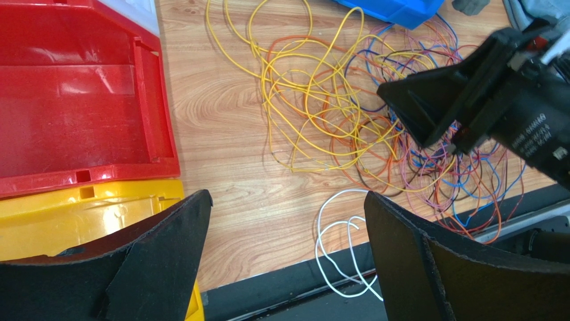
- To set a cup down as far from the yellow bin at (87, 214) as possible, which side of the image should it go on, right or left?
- Right.
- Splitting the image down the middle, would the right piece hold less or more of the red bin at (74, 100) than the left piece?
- Less.
